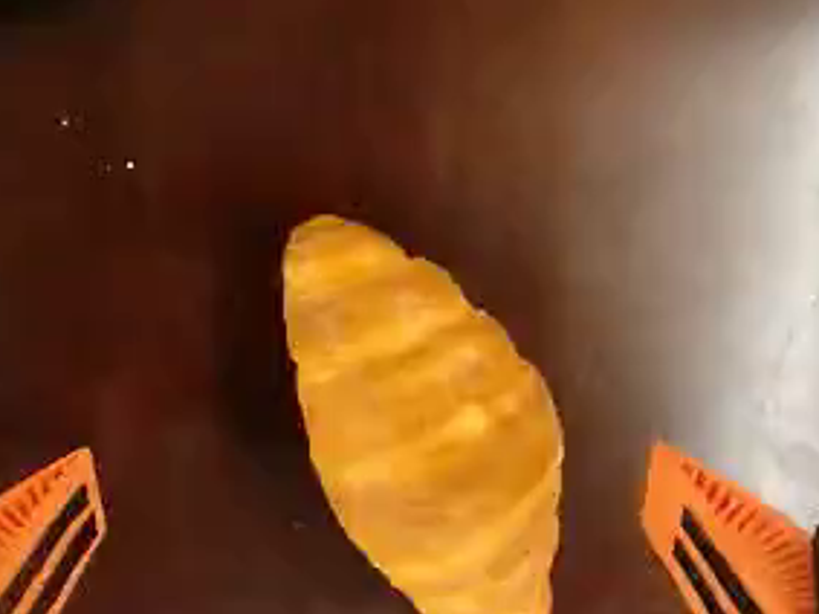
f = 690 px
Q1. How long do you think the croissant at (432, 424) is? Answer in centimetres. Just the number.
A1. 10.7

